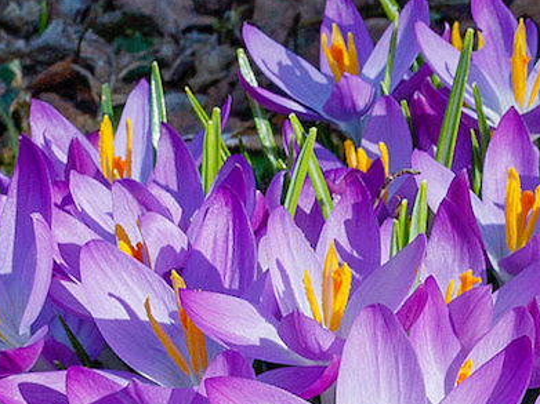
(1) Determine whether the flower center at pixel 188,334 is located at a distance greater than 800 mm from the camera. Reply YES or NO.
Solution: NO
(2) Can you estimate how far the flower center at pixel 188,334 is from the clump of crocuses at pixel 450,319? Answer in a sentence.
Solution: The distance from the clump of crocuses at pixel 450,319 to the flower center at pixel 188,334 is 52 mm.
(3) Any idea how far the point at 137,299 is from the point at 231,235? Answer in a sentence.
Solution: Taking depth into account, the point at 137,299 and the point at 231,235 are 23 mm apart.
(4) What's the depth of the clump of crocuses at pixel 450,319 in this frame? Answer in a sentence.
Solution: The z-distance from the camera to the clump of crocuses at pixel 450,319 is 333 mm.
